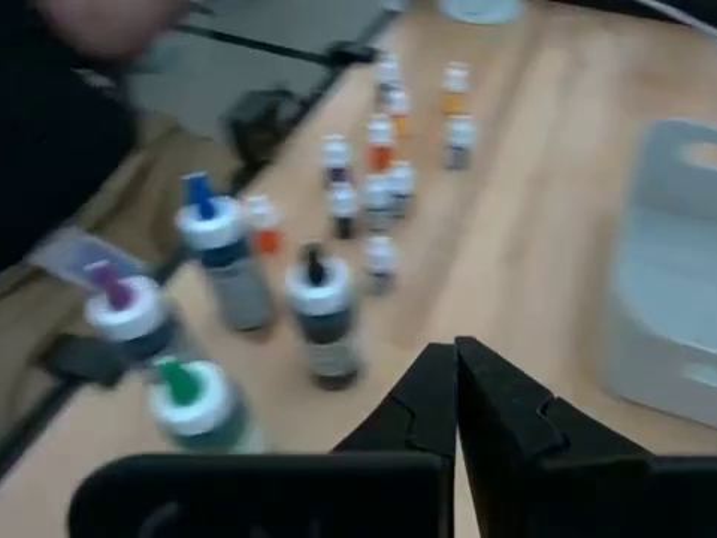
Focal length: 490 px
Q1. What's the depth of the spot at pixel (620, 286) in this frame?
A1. 25.5 centimetres

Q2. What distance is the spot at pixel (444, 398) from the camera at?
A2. 7.2 centimetres

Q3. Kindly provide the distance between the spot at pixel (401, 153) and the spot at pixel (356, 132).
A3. 5.2 centimetres

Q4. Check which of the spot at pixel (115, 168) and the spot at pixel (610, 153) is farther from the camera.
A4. The spot at pixel (115, 168)

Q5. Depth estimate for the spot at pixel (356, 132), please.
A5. 46.3 centimetres

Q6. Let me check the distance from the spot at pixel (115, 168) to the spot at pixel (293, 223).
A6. 44.0 centimetres

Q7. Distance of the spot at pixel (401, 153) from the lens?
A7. 44.1 centimetres

